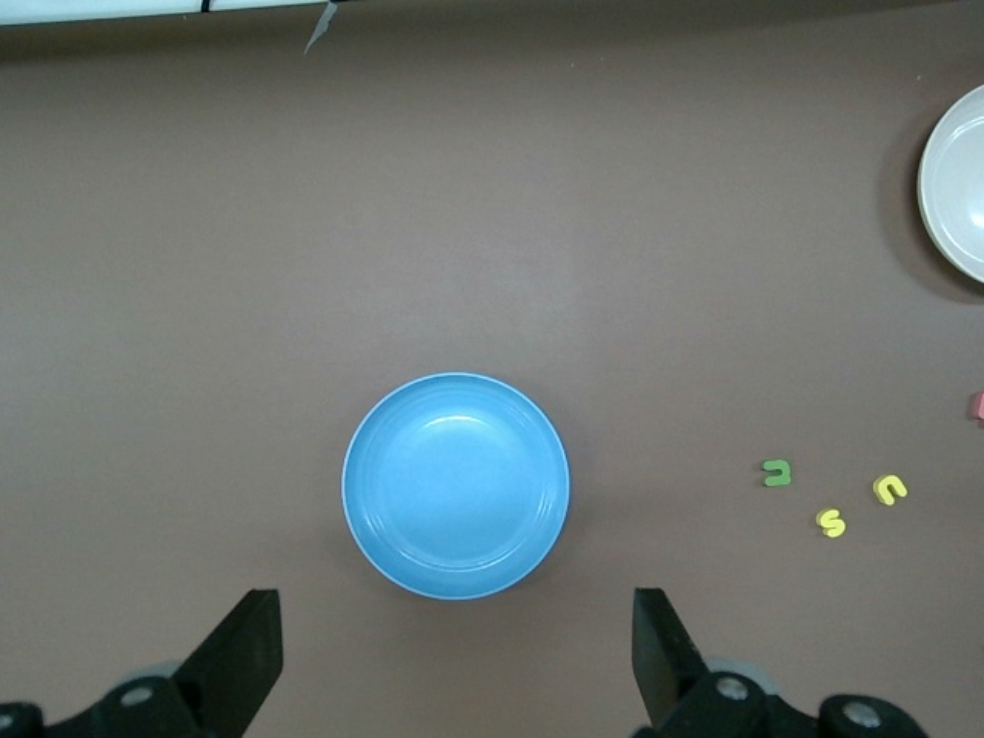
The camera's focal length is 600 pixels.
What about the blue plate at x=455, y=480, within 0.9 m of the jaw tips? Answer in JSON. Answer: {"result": true}
